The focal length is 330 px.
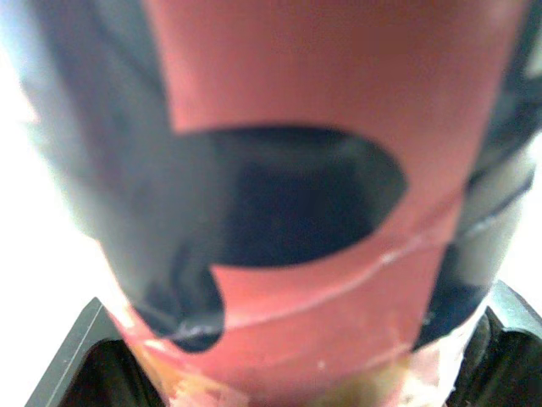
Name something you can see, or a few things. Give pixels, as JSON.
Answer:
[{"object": "tube", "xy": [279, 213]}]

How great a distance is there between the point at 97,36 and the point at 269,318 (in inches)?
1.75

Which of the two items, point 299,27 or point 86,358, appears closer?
point 299,27

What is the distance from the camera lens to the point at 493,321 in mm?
60

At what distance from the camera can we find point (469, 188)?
54 mm

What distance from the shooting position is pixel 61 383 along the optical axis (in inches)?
2.16

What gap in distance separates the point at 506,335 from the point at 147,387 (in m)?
0.070

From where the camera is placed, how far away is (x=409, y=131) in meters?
0.045

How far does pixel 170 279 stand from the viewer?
5.2cm

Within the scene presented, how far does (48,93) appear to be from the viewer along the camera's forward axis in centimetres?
4.5

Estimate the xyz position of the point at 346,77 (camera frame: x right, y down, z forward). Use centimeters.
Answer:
(0.9, -1.5, 4.0)

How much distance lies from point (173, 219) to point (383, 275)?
33 millimetres

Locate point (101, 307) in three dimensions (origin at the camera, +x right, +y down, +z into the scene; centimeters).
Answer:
(-3.4, 2.1, 6.6)

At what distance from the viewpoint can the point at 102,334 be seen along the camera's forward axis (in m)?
0.061

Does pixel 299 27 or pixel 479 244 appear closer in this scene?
pixel 299 27

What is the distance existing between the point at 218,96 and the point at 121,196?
0.021 metres

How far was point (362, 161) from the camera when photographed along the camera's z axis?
0.045m
